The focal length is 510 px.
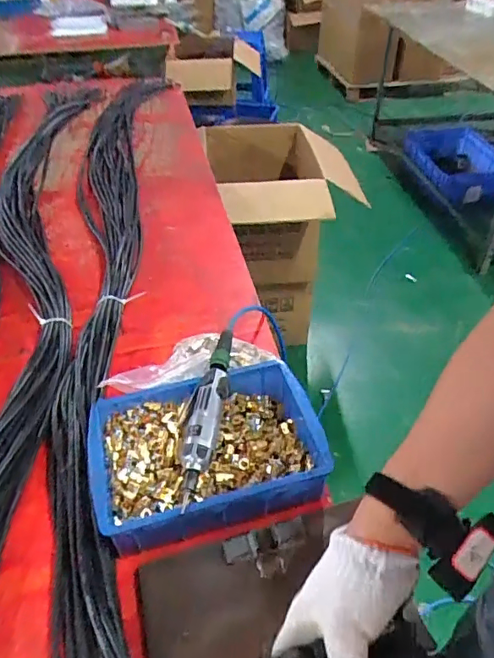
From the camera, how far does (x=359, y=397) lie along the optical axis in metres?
1.834

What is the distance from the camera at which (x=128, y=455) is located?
0.667 metres

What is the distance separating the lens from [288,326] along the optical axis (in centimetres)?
195.8

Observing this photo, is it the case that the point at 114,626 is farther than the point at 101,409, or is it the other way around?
the point at 101,409

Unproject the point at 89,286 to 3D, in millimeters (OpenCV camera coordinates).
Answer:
(-318, -86, 1027)

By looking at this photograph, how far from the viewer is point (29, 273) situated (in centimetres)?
103.3

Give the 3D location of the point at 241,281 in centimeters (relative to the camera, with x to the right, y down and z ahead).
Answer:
(-1.2, -10.2, 108.9)

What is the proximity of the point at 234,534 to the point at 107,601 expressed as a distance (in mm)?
173

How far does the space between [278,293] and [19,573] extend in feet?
4.335

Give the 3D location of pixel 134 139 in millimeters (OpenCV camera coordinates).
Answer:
(-331, -555, 1494)

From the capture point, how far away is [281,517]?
0.677m

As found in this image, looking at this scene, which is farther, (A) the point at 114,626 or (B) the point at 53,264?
(B) the point at 53,264

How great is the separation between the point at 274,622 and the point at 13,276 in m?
0.810

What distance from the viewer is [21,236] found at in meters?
1.104

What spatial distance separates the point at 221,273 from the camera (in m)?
1.110

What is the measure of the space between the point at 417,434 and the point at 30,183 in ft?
4.012

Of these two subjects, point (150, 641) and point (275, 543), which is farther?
point (275, 543)

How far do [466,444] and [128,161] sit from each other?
124.2cm

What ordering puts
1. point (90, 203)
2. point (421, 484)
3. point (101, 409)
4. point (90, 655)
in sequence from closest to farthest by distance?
point (421, 484) < point (90, 655) < point (101, 409) < point (90, 203)

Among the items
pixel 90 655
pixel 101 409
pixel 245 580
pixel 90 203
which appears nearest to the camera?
pixel 90 655

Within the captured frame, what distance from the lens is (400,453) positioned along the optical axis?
0.425 metres

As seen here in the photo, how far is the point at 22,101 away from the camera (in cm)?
181.9
